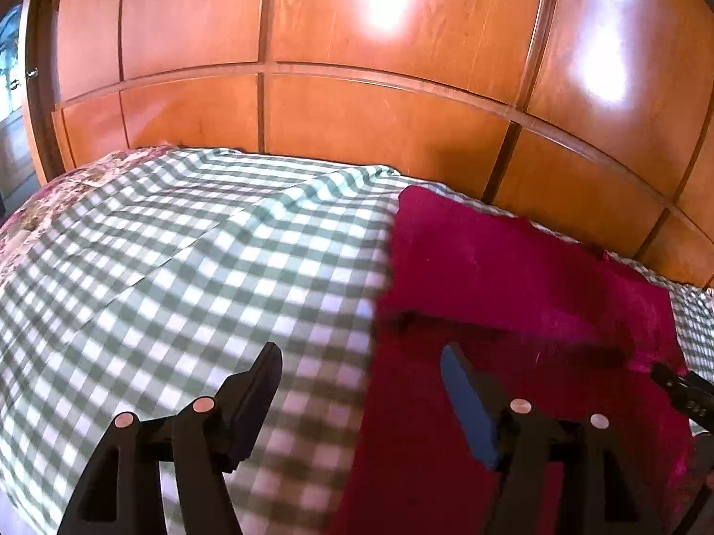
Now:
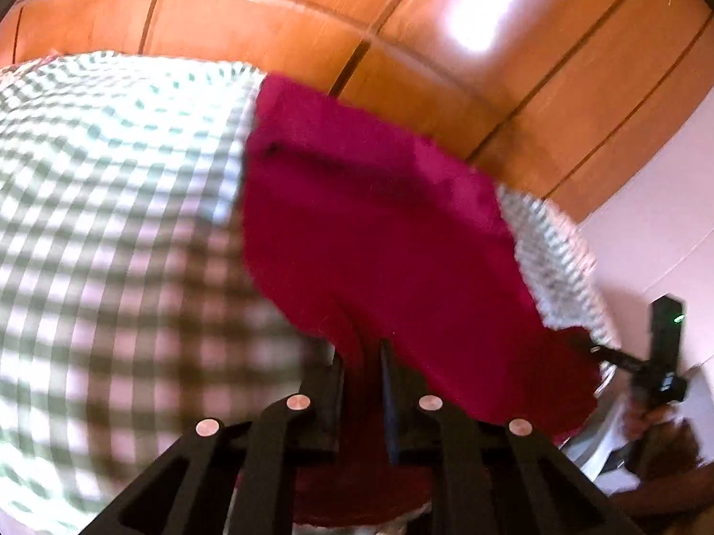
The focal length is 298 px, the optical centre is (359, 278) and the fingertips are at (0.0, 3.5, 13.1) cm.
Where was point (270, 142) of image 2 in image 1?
[403, 309]
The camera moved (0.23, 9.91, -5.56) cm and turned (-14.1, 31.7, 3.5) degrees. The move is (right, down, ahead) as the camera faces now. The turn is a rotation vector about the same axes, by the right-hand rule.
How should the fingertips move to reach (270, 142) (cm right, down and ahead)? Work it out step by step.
In image 1: (403, 309)
Lens distortion: too large to triangulate
Depth ~ 26.5 cm
Right of the camera ~ -8.9 cm
Down from the camera ~ -13.6 cm
From the fingertips = (right, down, depth) - fingertips = (-8.9, -13.6, 26.5) - (0.0, 3.5, 13.1) = (-8.9, -17.1, 13.4) cm
Would the fingertips close on that exact spot? no
